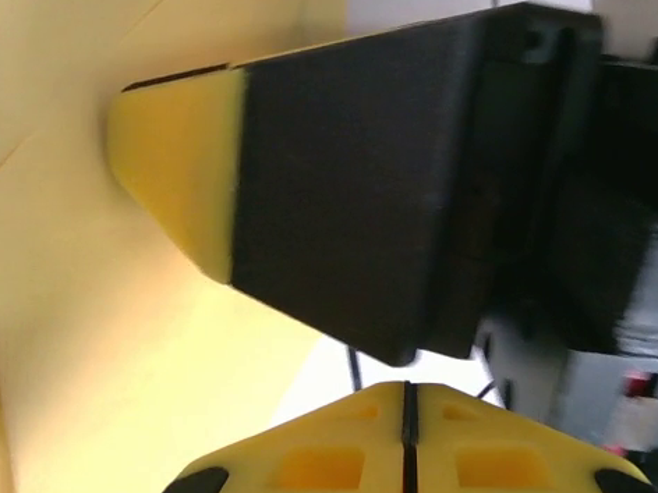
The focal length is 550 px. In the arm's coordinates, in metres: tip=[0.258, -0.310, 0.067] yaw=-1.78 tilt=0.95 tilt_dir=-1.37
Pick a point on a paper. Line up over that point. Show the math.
Paper: at (85, 330)
Going straight down, the gripper lands at: (210, 331)
Gap right in the image ≈ -0.027 m
Gap up in the image ≈ 0.009 m
Image right, in the arm's axes = (cos(yaw), sin(yaw)) = (cos(-1.78), sin(-1.78)) = (-0.208, -0.978)
Image up, in the arm's axes = (-sin(yaw), cos(yaw)) = (0.978, -0.208)
Move = gap right * image right + gap up * image up = -0.027 * (-0.208, -0.978) + 0.009 * (0.978, -0.208) = (0.014, 0.025) m
Goal = tip + move = (0.258, -0.310) + (0.014, 0.025) = (0.272, -0.285) m
Length of the move = sqrt(0.014^2 + 0.025^2) = 0.029 m
Lined up already (within 0.02 m)? 0.029 >= 0.02, so no
